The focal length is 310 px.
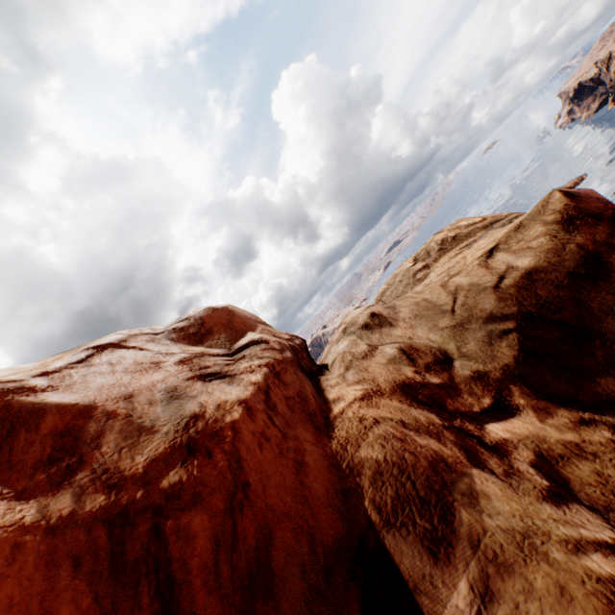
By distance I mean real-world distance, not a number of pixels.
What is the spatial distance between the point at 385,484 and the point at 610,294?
473 cm

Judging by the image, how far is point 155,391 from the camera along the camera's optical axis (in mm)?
4398

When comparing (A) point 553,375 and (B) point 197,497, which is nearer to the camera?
(B) point 197,497

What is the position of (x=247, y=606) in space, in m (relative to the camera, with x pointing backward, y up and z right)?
(-2.72, -2.65, -0.53)

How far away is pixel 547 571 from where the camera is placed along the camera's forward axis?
2492 millimetres

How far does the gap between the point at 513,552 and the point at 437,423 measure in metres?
2.19

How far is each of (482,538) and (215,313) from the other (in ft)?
22.2

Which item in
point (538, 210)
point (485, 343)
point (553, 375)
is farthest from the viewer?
point (538, 210)

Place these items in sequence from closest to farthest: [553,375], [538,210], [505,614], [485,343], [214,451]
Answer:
[505,614], [214,451], [553,375], [485,343], [538,210]

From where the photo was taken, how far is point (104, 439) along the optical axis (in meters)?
3.36

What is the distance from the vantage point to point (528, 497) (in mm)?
3408

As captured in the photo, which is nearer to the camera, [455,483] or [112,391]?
[455,483]

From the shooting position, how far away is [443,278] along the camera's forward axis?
8172mm

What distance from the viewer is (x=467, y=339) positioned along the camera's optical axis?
629cm

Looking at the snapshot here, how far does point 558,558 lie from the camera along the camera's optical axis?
103 inches

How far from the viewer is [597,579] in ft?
8.00

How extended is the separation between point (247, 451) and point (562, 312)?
5.52 m

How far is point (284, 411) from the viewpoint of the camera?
4.65 meters

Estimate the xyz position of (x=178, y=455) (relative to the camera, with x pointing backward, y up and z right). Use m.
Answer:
(-3.25, -1.57, -1.37)

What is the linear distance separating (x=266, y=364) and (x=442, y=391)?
10.4 ft

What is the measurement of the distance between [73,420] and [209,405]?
1.49m

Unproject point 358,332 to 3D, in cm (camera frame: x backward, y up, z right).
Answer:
(-862, -69, 144)

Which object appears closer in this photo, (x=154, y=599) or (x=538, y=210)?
(x=154, y=599)
